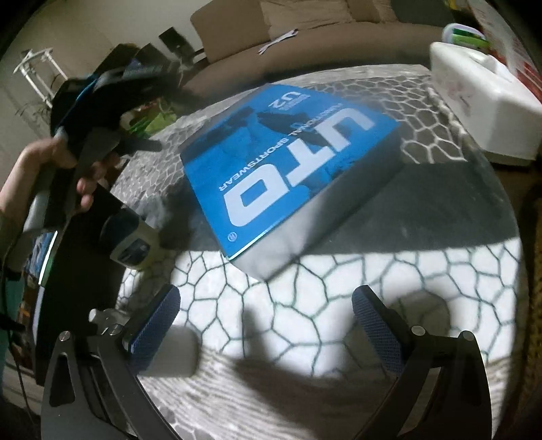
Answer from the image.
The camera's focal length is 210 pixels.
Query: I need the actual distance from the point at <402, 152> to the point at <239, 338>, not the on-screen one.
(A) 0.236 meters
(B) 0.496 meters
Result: (A)
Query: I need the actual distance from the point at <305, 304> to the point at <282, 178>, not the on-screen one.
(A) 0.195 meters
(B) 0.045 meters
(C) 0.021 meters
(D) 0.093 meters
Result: (D)
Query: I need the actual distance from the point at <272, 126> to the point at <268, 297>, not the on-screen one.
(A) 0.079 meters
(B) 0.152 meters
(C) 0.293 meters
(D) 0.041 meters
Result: (B)
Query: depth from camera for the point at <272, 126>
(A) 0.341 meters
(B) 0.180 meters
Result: (B)
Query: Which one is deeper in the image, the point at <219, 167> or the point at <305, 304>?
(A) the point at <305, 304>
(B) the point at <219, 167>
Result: (B)
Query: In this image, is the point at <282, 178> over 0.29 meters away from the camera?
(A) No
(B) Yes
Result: (A)
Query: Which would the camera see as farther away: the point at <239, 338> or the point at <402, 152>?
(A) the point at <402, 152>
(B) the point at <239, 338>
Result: (A)
